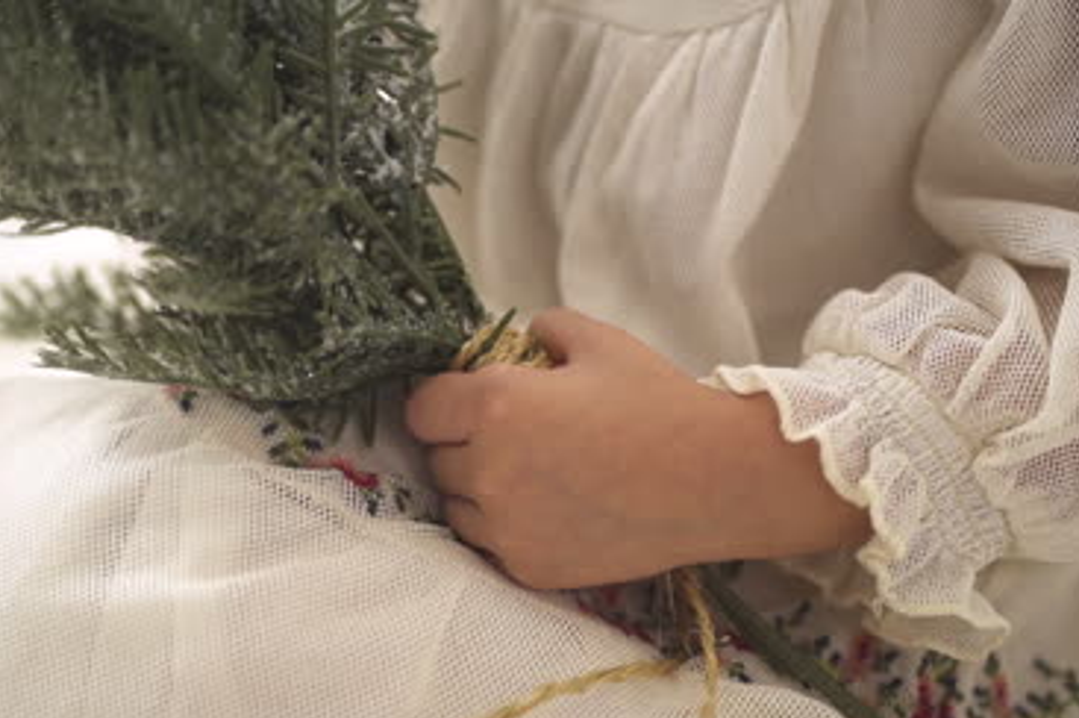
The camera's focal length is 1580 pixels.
camera to the ruffled cuff at pixel (x=898, y=501) distance pls
Use cm.
35.3 centimetres.
Longest visible extent of the ruffled cuff at pixel (x=898, y=501) (cm)?
7.8 centimetres.
